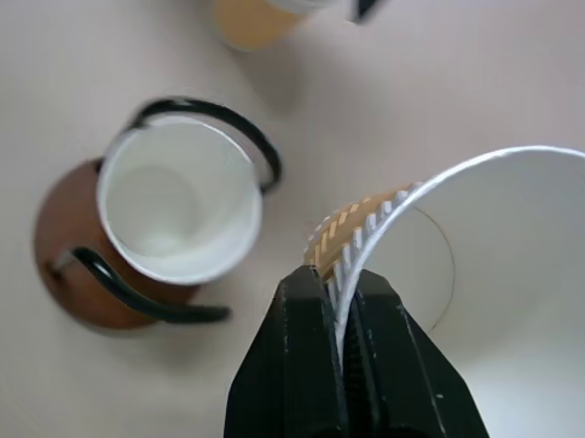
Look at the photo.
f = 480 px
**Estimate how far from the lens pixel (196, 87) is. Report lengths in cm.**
32.9cm.

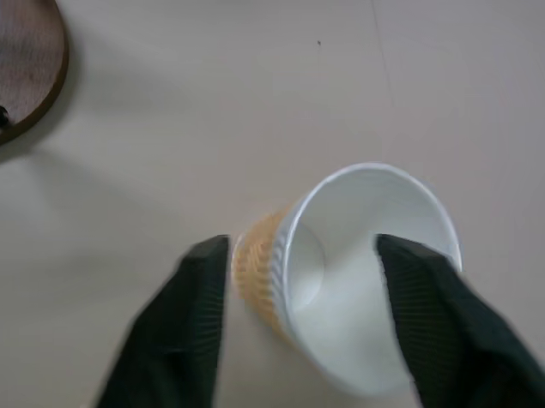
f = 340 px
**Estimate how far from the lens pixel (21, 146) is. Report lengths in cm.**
14.7cm.

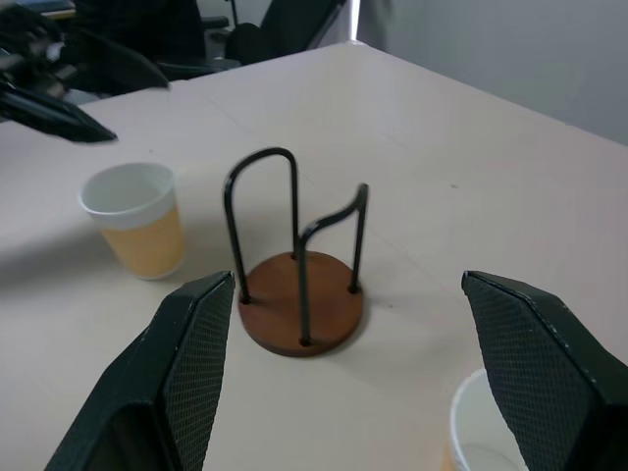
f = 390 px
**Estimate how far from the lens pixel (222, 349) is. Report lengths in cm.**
9.2cm.

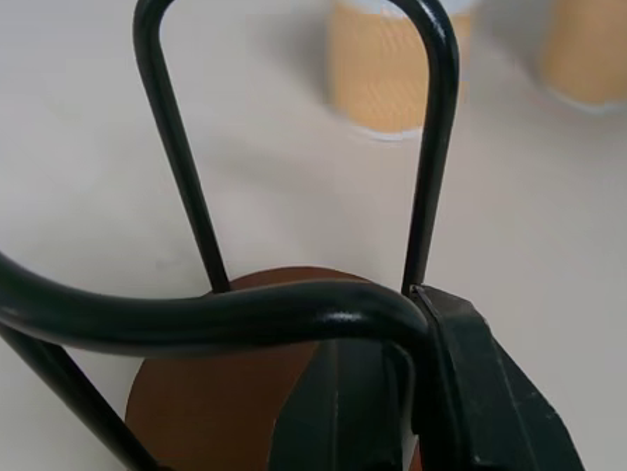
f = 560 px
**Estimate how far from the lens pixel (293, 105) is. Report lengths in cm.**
28.9cm.

